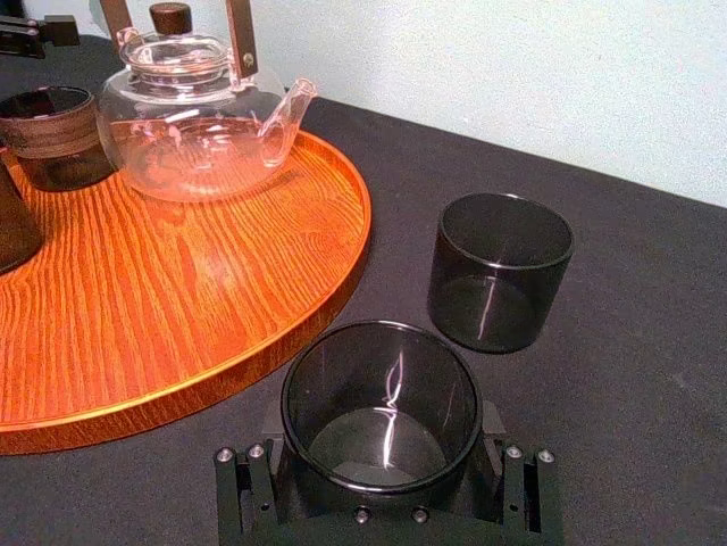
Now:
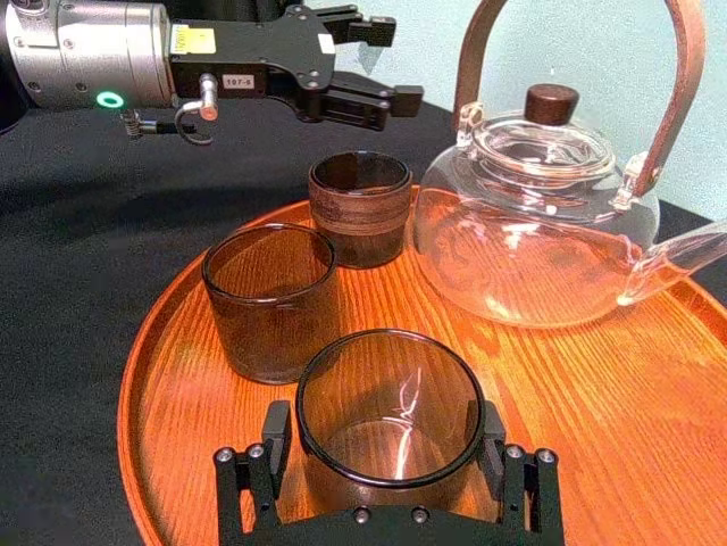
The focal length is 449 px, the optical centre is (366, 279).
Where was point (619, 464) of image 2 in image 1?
[256, 265]
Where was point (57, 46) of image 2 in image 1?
out of view
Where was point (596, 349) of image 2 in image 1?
[261, 205]
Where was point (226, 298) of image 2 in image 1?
out of view
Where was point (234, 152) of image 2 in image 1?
out of view
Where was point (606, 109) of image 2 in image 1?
[294, 38]
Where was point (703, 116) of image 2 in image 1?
[352, 33]
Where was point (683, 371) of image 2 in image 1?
[319, 205]
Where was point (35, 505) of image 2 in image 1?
out of view
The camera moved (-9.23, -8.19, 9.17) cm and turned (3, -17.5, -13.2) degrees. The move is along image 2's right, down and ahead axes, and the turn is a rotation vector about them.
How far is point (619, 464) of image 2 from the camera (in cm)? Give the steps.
Match in image 1: (256, 265)
Lens distortion: small
With the camera's turn undone = (256, 265) rotated by (-3, 17.5, 13.2) degrees = (397, 280)
Disparity in x = 397 - 619 = -222 px
Pixels from centre = 397 - 366 = 31 px
Depth = (focal length * move right - pixels from centre * move ahead) / disparity = (449 * (-9.23) - 31 * 9.17) / (-222) = (-4144.27 - 284.27) / (-222) = -4428.54 / (-222) = 19.9 cm
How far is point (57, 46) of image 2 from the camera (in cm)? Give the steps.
Match in image 1: out of view, so can't triangulate
Depth: about 23.4 cm
